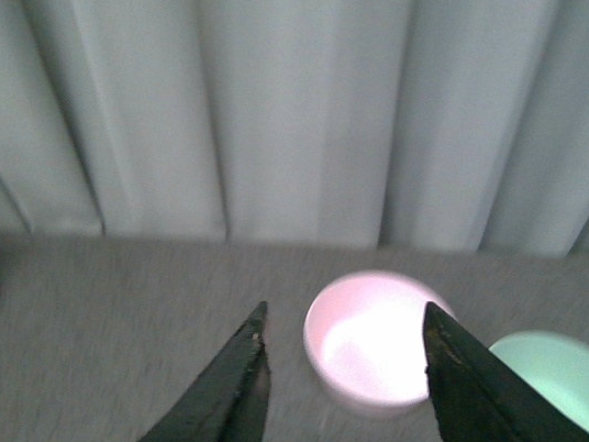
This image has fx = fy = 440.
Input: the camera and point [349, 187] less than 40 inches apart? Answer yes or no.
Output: yes
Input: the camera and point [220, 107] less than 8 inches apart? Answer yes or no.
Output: no
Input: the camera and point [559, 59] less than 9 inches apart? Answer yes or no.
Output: no
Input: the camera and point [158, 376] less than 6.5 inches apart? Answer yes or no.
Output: no
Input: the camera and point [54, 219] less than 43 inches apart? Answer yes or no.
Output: yes
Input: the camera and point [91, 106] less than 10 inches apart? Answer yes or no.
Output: no
